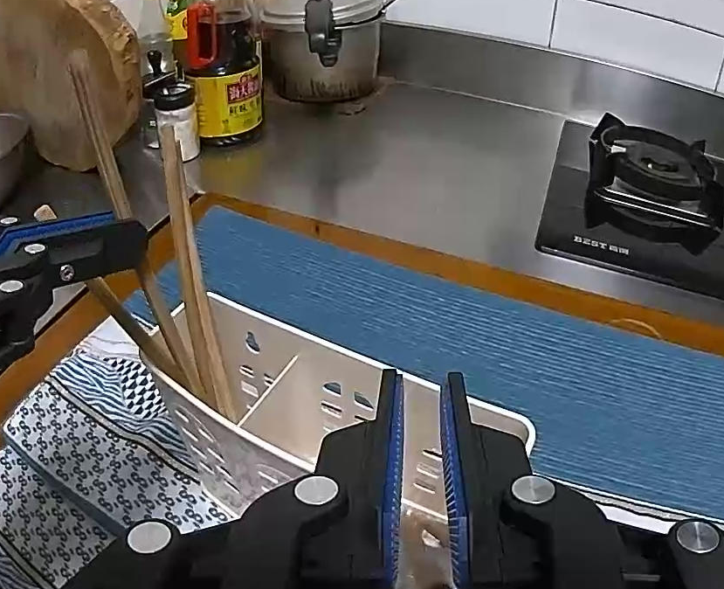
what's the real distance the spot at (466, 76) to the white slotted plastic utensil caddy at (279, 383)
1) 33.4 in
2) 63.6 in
1
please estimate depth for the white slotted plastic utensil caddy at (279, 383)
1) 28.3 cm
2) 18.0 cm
1
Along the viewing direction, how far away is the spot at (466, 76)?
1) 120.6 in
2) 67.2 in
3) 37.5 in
3
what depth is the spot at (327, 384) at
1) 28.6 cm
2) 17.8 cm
1
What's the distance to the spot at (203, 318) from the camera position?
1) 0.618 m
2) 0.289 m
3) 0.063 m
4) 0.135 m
2
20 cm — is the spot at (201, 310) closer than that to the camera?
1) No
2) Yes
1
